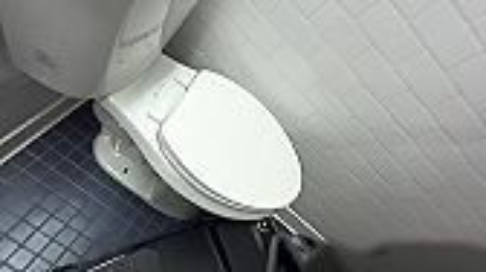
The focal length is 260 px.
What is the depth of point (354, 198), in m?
1.02
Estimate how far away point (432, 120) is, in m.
0.69
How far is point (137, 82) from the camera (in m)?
0.65
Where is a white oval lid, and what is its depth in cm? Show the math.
Position in the image: (224, 137)
Endpoints: (183, 99), (287, 203)
Apparent size = √((287 - 183)² + (203 - 99)²) = 147 px
True size ≈ 40.4 cm
Depth = focal length × true size / apparent size = 260 × 40.4 / 147 = 71.5 cm
